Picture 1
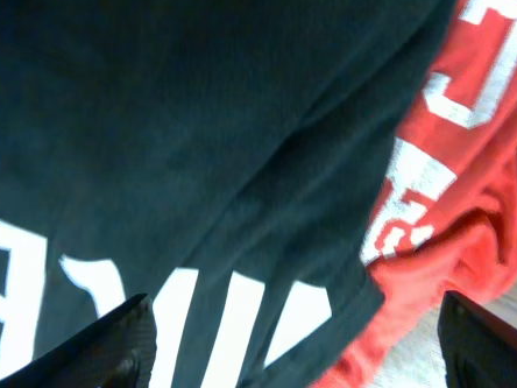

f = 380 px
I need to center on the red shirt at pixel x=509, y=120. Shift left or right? right
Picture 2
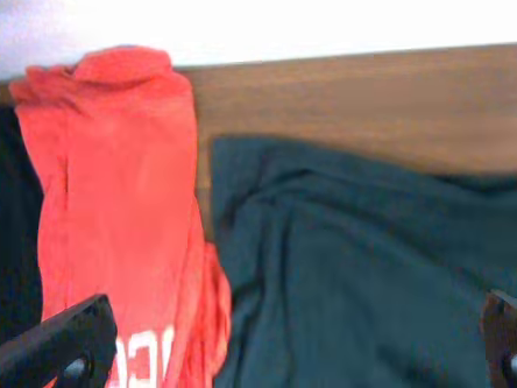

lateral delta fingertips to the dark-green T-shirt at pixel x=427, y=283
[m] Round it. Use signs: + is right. +0.13
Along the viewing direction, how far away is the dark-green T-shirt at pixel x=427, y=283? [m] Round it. 0.38
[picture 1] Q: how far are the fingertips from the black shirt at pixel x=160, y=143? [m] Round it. 0.08
